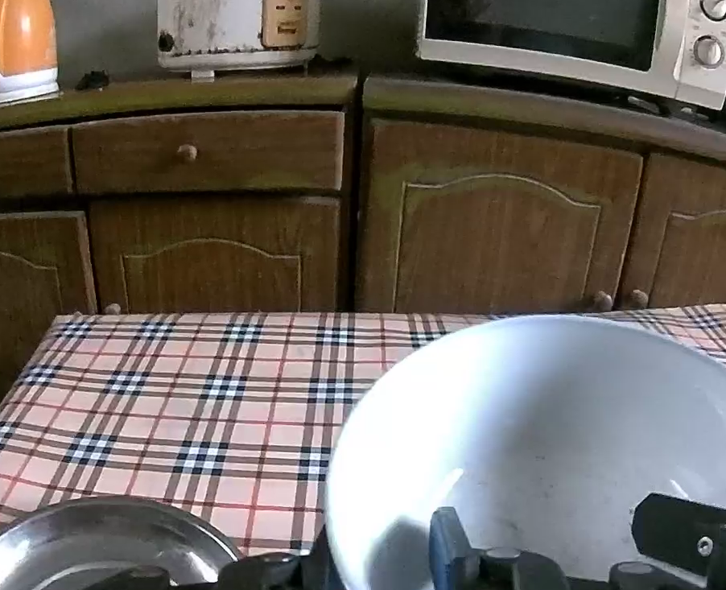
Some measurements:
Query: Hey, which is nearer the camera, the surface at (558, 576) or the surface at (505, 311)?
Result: surface at (558, 576)
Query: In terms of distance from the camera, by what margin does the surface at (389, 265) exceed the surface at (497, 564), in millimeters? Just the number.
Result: 720
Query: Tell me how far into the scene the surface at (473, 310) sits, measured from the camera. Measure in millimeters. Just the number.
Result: 835
